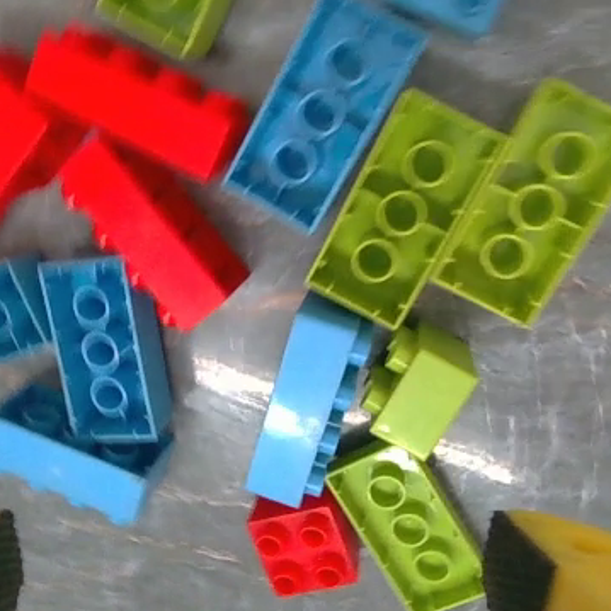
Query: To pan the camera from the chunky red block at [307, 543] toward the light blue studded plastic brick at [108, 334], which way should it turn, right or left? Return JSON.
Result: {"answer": "left"}
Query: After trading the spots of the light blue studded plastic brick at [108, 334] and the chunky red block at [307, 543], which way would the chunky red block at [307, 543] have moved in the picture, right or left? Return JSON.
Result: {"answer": "left"}
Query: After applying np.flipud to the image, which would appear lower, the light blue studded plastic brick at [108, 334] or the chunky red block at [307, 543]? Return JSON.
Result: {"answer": "the light blue studded plastic brick"}
